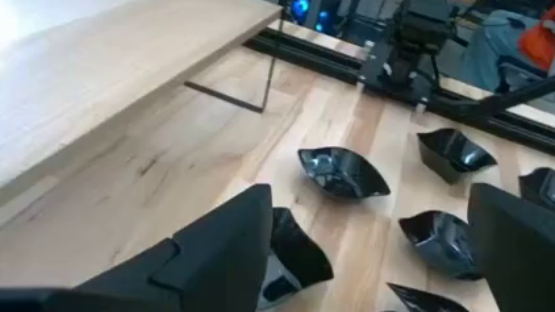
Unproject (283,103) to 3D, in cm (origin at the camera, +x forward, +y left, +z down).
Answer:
(62.3, -1.0, -7.7)

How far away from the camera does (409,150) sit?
0.58 metres

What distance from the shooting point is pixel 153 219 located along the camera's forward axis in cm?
40.7

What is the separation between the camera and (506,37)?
2.00m

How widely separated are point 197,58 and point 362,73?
0.42 metres

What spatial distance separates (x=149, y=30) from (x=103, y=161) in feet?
0.50

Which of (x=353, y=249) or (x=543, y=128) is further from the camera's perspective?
(x=543, y=128)

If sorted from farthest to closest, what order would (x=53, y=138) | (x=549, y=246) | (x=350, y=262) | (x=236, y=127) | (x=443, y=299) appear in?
(x=236, y=127)
(x=350, y=262)
(x=443, y=299)
(x=53, y=138)
(x=549, y=246)

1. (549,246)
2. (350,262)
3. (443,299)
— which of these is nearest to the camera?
(549,246)

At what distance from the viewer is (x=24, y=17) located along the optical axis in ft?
1.15

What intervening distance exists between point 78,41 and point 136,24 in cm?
6.0

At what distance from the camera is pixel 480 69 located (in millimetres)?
2149

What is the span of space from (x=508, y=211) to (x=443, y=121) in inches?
25.03

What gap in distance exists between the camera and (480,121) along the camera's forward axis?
67.0 centimetres

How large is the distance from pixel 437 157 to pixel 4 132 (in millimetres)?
460

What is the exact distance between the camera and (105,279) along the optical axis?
0.07 m

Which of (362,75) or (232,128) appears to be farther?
(362,75)

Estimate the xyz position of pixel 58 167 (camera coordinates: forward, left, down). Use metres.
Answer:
(0.240, 0.114, 0.006)

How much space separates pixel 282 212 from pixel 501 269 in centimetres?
31.0

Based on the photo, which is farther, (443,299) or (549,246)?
(443,299)

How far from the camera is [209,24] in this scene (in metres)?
0.42

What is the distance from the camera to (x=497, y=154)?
622mm

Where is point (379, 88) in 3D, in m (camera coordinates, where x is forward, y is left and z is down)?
(0.694, -0.171, -0.112)
